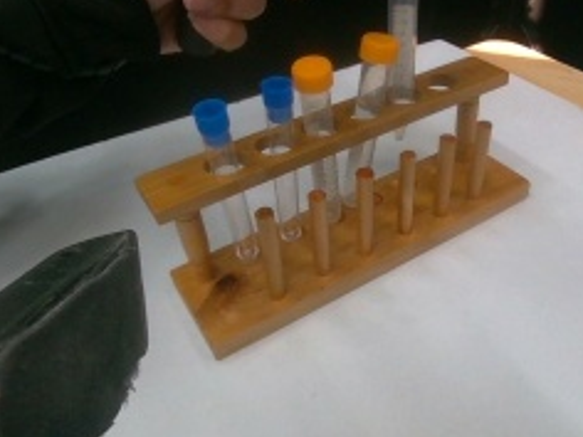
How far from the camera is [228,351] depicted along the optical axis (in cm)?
29.4

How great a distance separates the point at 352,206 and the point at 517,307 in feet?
0.405

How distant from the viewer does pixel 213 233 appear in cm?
37.9

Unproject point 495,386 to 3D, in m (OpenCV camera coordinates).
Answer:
(0.103, 0.085, 0.259)

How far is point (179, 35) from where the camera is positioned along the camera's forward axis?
33.5 cm

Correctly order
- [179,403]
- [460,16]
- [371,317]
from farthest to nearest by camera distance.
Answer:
[460,16] > [371,317] > [179,403]

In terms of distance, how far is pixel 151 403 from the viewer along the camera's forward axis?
28.0 cm

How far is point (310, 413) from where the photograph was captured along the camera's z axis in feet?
0.864

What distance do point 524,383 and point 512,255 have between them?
95mm

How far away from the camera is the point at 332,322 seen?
305mm

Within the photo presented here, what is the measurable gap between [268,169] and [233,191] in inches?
0.85

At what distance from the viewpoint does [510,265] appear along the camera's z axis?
1.051 feet

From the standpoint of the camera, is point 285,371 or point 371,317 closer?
point 285,371

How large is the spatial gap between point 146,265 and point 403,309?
0.169m

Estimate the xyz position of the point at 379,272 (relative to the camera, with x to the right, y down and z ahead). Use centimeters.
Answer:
(5.5, 3.3, 32.5)

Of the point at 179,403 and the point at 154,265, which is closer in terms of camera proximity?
the point at 179,403

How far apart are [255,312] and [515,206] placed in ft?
0.648

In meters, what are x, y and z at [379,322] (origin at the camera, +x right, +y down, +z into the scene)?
(0.050, 0.059, 0.300)

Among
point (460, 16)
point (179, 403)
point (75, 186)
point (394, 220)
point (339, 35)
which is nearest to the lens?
point (179, 403)

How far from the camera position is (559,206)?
0.358 metres

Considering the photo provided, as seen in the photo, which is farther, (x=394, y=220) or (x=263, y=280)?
(x=394, y=220)

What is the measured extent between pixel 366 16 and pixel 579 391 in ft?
4.149

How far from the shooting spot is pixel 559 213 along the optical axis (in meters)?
0.352
